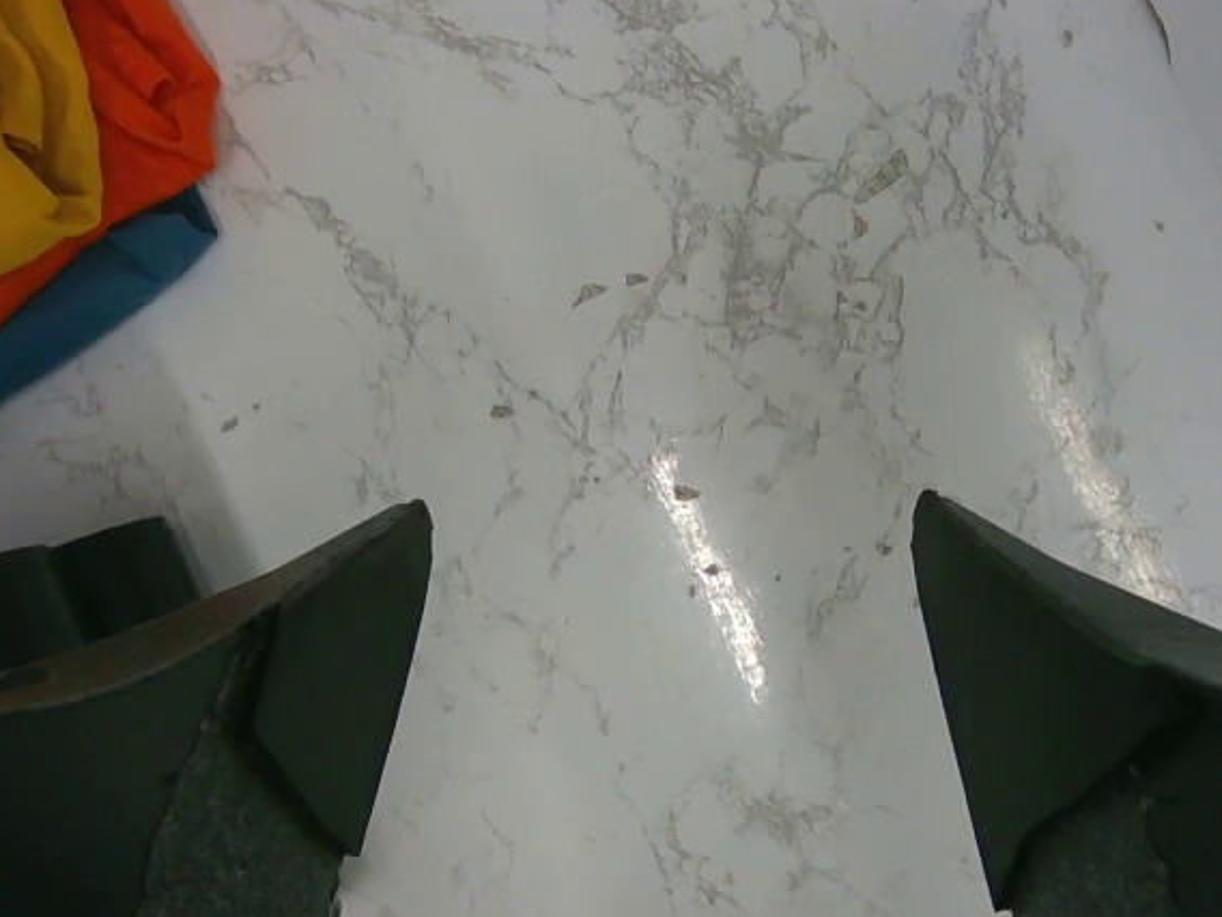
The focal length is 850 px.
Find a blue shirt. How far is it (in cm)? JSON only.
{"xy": [93, 283], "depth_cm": 35.0}
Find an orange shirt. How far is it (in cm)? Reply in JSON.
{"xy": [145, 87], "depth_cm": 34.2}
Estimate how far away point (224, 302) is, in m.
0.372
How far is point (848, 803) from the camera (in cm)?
34.6
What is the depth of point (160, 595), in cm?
34.1
